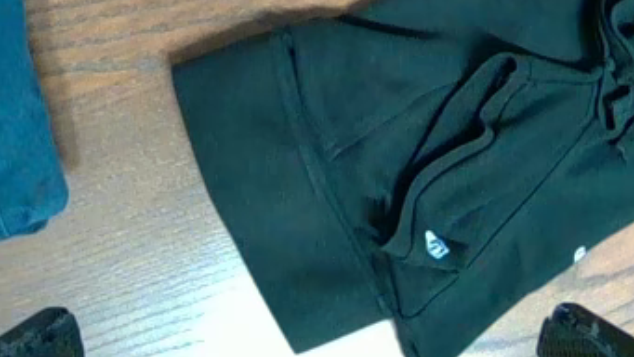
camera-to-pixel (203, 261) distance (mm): 375
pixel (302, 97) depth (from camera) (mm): 354
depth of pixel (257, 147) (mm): 358
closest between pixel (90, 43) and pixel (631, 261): pixel (90, 43)
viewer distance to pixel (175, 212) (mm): 371
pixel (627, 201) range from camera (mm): 414
